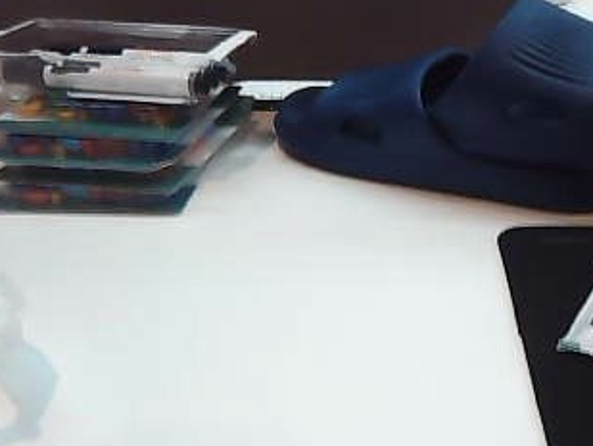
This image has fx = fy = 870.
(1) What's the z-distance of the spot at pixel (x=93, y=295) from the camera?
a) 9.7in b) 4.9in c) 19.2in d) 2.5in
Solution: c
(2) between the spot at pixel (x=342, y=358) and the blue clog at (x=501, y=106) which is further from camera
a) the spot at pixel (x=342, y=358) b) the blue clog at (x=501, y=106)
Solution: b
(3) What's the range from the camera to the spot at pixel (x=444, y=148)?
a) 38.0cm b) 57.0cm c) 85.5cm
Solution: b
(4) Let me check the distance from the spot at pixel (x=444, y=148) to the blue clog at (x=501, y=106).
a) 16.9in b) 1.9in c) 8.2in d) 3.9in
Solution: b
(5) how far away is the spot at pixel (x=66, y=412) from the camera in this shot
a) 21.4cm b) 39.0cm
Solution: b
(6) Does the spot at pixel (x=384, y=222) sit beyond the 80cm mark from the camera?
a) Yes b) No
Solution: b
